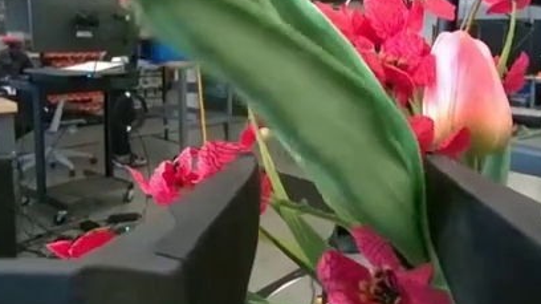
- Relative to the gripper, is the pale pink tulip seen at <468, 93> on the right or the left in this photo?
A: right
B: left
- A
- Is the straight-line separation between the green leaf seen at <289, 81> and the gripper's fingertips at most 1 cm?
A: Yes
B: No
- B
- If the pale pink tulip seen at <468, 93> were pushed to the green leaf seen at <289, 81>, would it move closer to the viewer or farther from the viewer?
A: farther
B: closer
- B
